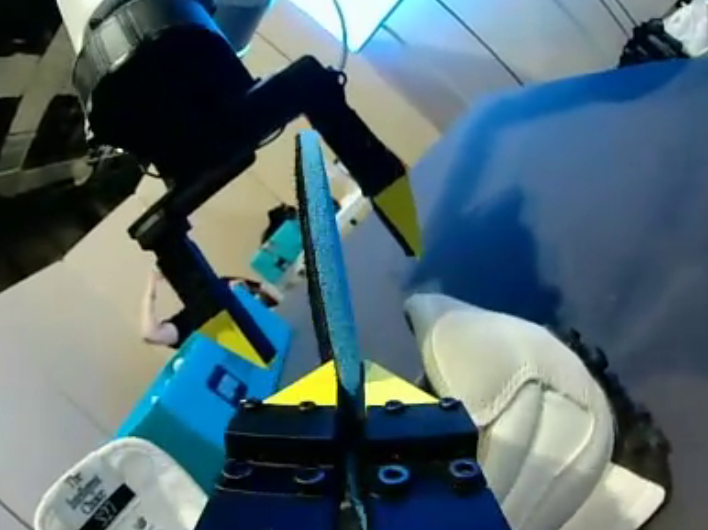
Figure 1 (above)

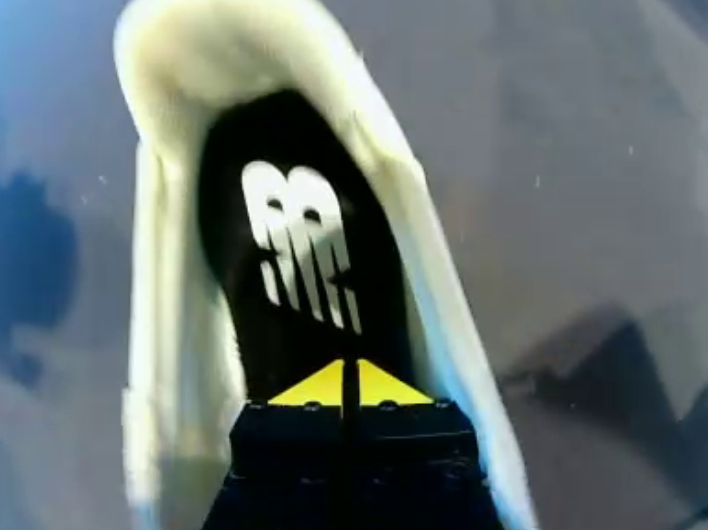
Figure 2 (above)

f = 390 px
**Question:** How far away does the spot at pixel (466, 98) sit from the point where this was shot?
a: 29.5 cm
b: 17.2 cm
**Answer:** b

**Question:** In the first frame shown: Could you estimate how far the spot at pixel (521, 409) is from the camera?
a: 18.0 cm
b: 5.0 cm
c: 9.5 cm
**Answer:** c

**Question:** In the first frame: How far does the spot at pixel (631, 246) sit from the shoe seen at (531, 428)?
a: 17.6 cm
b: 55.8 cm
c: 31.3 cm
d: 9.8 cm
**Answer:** a

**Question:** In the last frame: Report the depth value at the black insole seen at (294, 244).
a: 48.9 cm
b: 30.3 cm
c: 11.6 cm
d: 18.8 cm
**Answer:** c

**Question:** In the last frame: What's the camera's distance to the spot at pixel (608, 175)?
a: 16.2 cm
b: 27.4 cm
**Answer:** a

